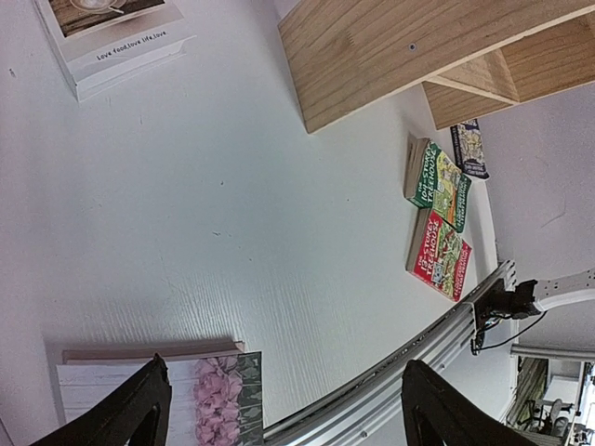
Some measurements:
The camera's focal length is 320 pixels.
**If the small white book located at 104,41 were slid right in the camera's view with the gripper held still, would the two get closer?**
yes

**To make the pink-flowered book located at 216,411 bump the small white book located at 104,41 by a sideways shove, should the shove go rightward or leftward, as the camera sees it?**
leftward

